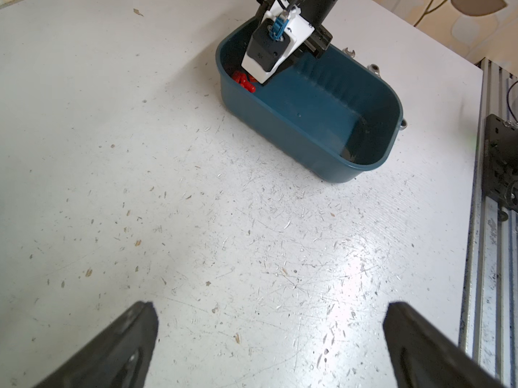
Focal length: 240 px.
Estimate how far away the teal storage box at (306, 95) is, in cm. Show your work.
Physical size: about 16.8 cm
Edge pixels: (273, 143), (339, 50)
Apparent size = sqrt((339 - 273)^2 + (143 - 50)^2) = 114 px
Distance = focal length * physical size / apparent size = 240 * 16.8 / 114 = 35.4 cm
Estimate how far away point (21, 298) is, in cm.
20.5
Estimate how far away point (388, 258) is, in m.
0.306
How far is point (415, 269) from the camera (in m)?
0.309
